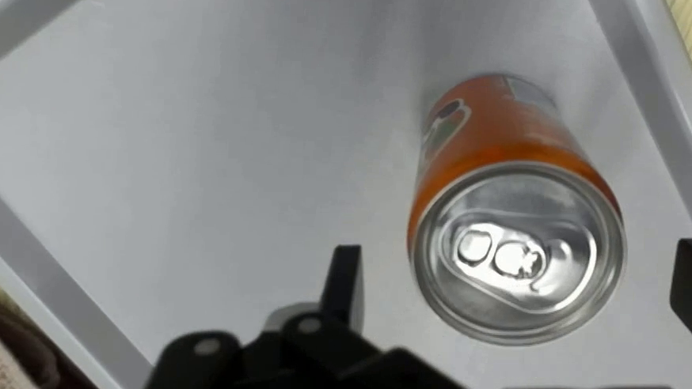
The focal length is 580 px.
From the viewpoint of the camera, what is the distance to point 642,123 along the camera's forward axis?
0.223m

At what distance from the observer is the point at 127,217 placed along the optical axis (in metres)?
0.279

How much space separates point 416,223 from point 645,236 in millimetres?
148

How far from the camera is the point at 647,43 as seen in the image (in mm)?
199

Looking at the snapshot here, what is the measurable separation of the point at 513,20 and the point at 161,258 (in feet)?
0.627

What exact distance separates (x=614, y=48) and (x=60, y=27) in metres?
0.221

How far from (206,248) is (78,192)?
0.202 ft

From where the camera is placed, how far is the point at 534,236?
140mm

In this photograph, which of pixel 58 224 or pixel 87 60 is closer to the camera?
pixel 87 60

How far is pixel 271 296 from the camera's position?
0.929 ft

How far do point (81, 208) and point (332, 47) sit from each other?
141mm

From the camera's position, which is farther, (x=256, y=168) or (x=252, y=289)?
(x=252, y=289)

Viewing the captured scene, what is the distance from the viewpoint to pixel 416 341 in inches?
11.03

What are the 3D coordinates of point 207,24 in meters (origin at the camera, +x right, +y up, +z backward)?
(-0.054, 0.068, -0.239)

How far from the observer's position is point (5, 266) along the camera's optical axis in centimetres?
28.3

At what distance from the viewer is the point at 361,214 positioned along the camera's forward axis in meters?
0.259

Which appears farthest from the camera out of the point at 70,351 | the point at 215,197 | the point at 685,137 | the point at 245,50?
the point at 70,351

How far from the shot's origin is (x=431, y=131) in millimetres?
196

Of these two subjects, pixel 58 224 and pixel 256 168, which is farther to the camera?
pixel 58 224

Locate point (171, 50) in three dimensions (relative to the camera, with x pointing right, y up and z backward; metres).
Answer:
(-0.070, 0.059, -0.245)

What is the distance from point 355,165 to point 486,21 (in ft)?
0.263

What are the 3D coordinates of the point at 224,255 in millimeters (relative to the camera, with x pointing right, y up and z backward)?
(-56, -29, -279)

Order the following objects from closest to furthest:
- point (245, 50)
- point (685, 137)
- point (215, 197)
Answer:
point (685, 137)
point (245, 50)
point (215, 197)
